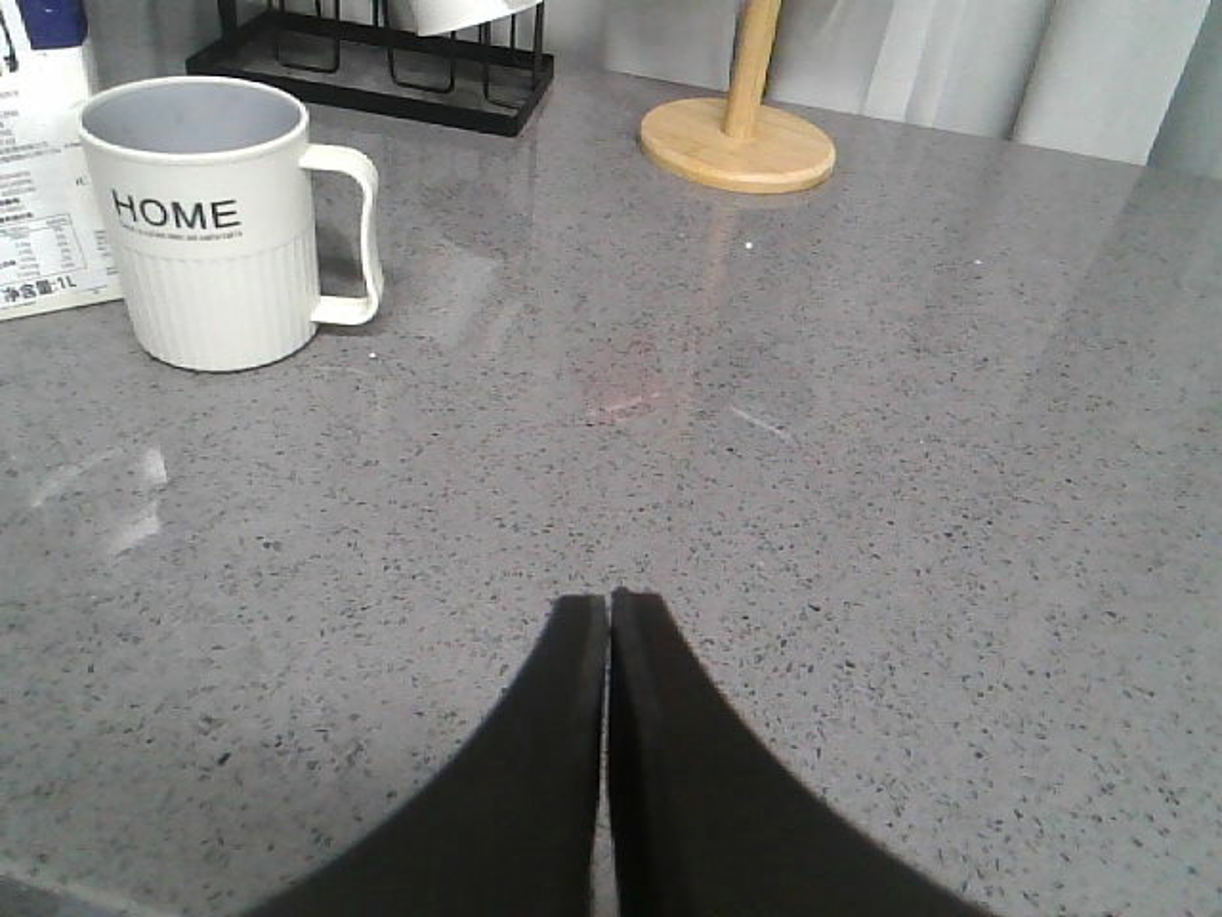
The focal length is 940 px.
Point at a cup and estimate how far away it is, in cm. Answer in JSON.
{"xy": [201, 161], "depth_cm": 33.8}
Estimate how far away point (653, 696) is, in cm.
8.7
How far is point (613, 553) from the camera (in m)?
0.337
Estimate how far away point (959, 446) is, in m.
0.412
